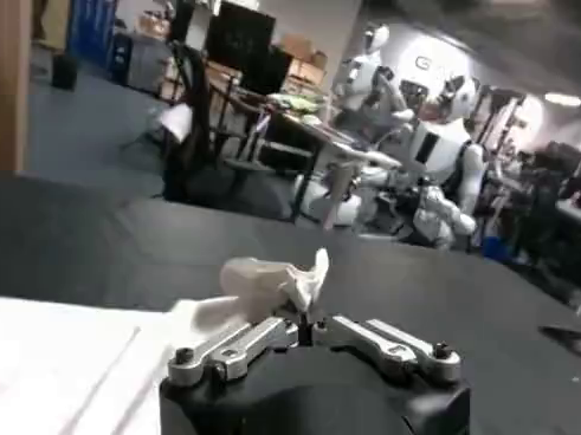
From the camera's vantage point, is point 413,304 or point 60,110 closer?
point 413,304

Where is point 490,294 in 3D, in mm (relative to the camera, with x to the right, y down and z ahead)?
(330, 128, 649)

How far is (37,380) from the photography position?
0.25 meters

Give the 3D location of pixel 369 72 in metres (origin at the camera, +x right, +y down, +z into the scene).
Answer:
(0.589, -1.080, 2.917)

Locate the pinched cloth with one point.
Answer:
(285, 281)

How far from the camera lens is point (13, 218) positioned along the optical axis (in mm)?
414

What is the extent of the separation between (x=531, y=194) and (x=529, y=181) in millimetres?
130

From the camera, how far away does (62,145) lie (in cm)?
295.7

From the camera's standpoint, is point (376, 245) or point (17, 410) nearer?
point (17, 410)

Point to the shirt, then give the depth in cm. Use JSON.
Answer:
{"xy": [26, 367], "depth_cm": 25.9}

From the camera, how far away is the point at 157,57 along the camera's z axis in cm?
558.3

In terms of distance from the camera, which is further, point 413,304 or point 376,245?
point 376,245

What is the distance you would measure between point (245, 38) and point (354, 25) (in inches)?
179.46

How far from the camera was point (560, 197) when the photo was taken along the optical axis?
11.499ft

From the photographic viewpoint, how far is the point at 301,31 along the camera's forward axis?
6.10m

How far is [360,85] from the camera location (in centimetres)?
295.8

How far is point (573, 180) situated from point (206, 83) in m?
3.57

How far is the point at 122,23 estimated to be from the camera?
19.036 feet

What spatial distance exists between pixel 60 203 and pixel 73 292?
18.2cm
